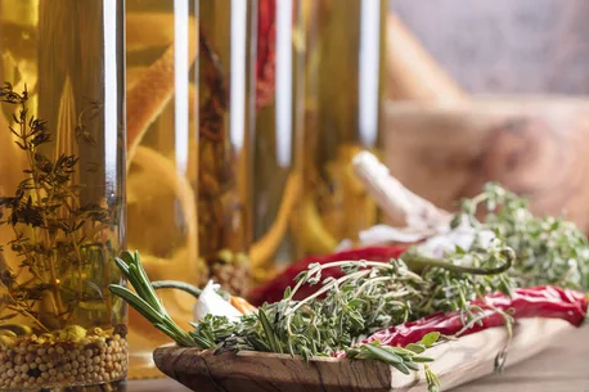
What depth does the camera see the red chili pepper located at (300, 266) at, in centimetres? Return JSON.
Answer: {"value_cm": 97.3}
Need to know the nearer one: the wooden bowl located at (346, 373) or the point at (156, 252). Return JSON.
Answer: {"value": "wooden bowl located at (346, 373)"}
Less than 60 cm between the lens and the white garlic clove? Return JSON.
Answer: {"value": false}
Give the depth of the point at (336, 43) relative to the camera. Answer in centimetres. Return JSON.
Answer: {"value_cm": 118.4}
Depth to the point at (5, 310), please. Answer in centimetres. Return JSON.
Answer: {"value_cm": 83.0}
Next, the distance between the white garlic clove located at (214, 305) and the red chili pepper located at (300, 266). Answer in centimetres. Return JSON.
Answer: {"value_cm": 10.2}
Along the viewing direction, how far away is the point at (84, 342), in centimetres? Return JSON.
Answer: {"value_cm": 83.1}
Estimate, in the real 3D scene, the distance from the point at (84, 342) to the wooden bowl located at (346, 373). Answer in centimetres. Return JSON.
Answer: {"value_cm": 11.2}
